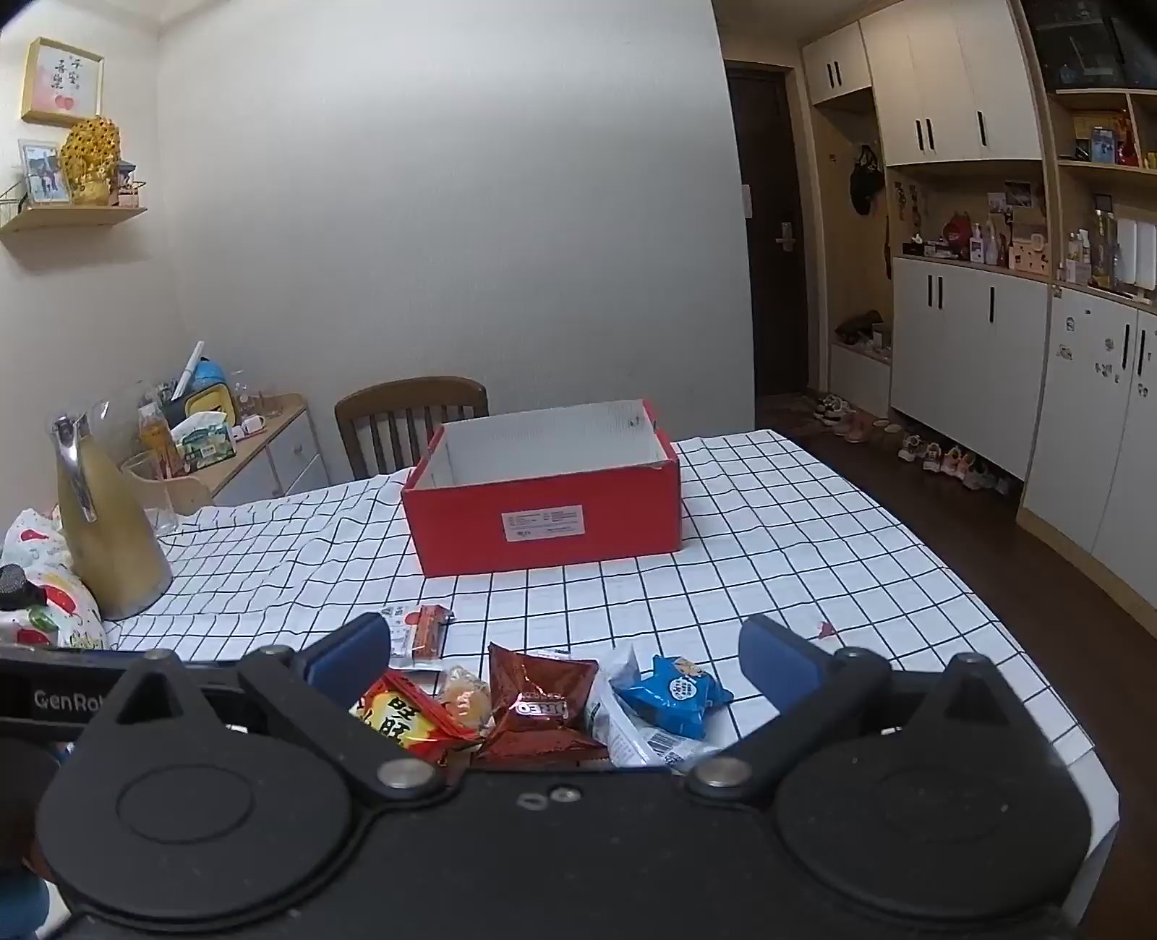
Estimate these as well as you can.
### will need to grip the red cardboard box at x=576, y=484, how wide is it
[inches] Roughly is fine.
11

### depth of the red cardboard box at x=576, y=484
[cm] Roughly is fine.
51

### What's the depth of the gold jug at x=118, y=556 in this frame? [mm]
518

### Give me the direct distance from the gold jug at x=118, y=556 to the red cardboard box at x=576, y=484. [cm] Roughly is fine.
60

